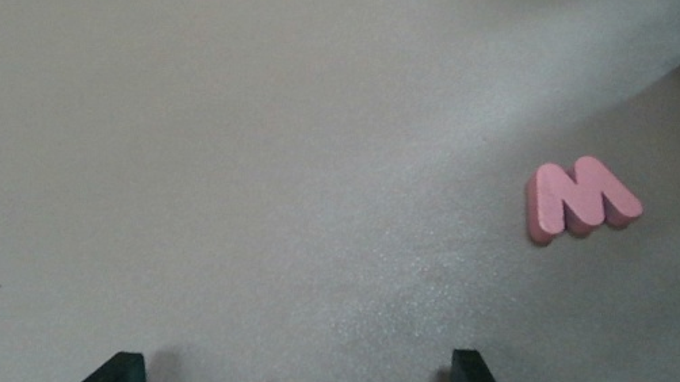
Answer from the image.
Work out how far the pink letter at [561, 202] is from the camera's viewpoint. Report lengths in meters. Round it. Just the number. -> 0.17
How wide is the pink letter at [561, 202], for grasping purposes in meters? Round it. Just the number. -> 0.02
